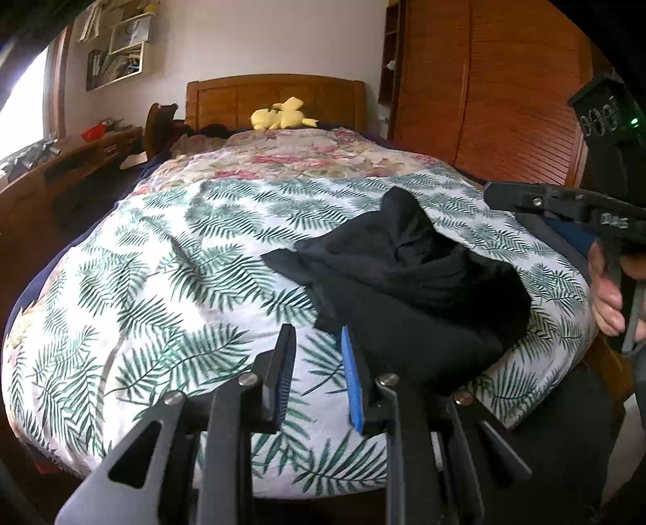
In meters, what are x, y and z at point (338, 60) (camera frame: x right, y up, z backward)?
(0.153, 1.777, -1.561)

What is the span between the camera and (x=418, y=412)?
0.060 metres

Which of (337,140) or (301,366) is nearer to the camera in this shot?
(301,366)

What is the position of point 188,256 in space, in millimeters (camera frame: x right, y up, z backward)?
(-228, 21, -385)

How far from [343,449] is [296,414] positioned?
5.0cm

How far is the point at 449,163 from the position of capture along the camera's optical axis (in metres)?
1.174

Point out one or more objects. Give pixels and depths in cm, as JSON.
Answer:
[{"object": "palm-print bedspread", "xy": [161, 282], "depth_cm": 30.6}]

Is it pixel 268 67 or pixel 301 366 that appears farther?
pixel 268 67

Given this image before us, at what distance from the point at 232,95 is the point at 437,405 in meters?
2.110

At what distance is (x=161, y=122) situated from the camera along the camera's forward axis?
1013 millimetres

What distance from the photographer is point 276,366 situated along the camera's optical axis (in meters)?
0.087

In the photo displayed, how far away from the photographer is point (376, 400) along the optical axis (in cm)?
7.2

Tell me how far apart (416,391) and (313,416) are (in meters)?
0.148

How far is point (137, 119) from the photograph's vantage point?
4.498ft

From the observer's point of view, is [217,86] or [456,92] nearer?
[456,92]

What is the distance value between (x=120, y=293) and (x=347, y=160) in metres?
1.040

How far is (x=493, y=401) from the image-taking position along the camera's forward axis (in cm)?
19.7

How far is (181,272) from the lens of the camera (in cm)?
31.7
